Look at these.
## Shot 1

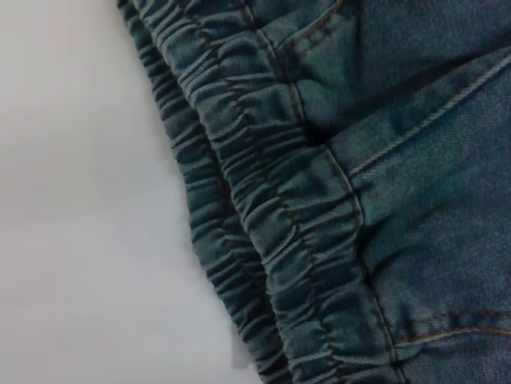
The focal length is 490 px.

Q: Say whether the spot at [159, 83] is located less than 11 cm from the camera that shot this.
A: no
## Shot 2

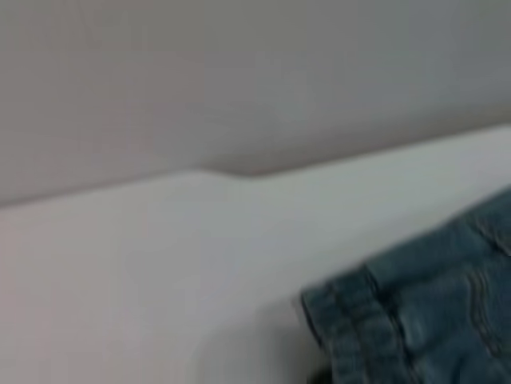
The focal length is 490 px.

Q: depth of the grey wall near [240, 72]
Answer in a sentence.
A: The distance between the lens and the grey wall near [240, 72] is 32.8 cm.
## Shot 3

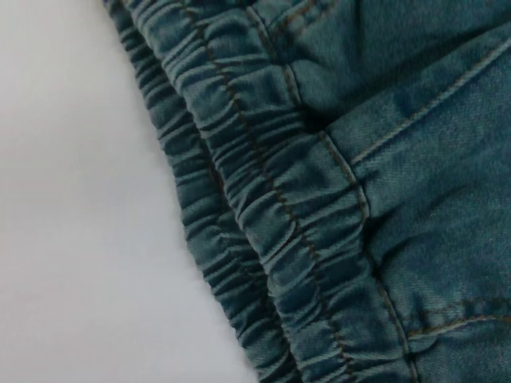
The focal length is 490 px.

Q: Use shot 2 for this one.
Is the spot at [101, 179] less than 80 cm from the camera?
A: yes
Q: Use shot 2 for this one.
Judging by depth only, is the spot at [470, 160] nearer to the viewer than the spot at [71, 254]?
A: no
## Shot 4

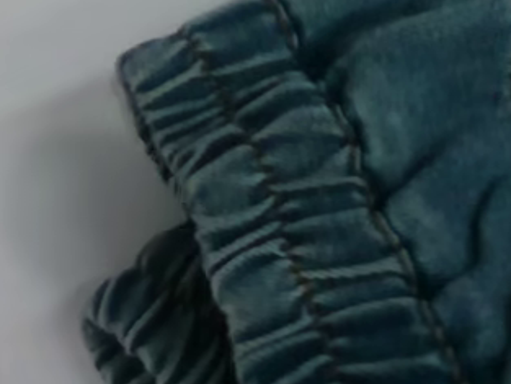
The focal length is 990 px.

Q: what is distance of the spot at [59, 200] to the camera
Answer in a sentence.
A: The camera sees the spot at [59, 200] at a depth of 24.9 cm.
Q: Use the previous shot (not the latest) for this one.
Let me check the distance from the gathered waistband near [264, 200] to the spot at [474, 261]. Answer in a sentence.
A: A string stretched from the gathered waistband near [264, 200] to the spot at [474, 261] would measure 8.7 cm.
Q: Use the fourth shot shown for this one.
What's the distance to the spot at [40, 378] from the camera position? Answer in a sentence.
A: The distance between the lens and the spot at [40, 378] is 23.2 cm.
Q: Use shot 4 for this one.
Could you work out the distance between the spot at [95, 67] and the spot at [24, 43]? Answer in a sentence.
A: The Euclidean distance from the spot at [95, 67] to the spot at [24, 43] measures 2.1 cm.
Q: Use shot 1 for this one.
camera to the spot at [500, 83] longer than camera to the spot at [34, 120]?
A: no
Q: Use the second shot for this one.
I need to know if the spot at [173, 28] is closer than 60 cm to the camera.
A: yes
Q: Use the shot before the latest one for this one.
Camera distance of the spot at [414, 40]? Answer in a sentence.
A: The range from the camera to the spot at [414, 40] is 19.0 cm.
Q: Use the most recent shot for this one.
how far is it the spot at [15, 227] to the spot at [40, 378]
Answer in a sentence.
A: The distance of the spot at [15, 227] from the spot at [40, 378] is about 3.8 cm.
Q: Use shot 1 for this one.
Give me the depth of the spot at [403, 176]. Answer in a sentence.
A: The spot at [403, 176] sits 19.6 cm from the camera.
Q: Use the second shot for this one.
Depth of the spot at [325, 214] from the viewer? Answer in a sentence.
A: The distance between the lens and the spot at [325, 214] is 35.6 cm.
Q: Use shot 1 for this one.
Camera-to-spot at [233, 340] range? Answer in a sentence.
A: The depth of the spot at [233, 340] is 21.5 cm.
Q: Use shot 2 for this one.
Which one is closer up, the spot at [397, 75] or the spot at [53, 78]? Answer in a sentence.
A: Weighing the spot at [397, 75] against the spot at [53, 78] for camera distance, the nearer is the spot at [53, 78].
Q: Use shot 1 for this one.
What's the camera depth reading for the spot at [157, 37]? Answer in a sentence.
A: The spot at [157, 37] appears at a camera distance of 20.4 cm.
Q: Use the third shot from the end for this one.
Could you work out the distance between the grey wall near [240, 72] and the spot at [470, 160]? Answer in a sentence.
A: The real-world distance between the grey wall near [240, 72] and the spot at [470, 160] is approximately 20.1 cm.
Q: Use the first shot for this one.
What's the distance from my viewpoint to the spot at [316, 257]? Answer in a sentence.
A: The z-distance from the camera to the spot at [316, 257] is 19.6 cm.
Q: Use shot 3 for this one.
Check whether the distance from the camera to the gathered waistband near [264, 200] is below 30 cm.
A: yes
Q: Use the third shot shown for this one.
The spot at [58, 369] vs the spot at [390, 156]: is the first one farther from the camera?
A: yes
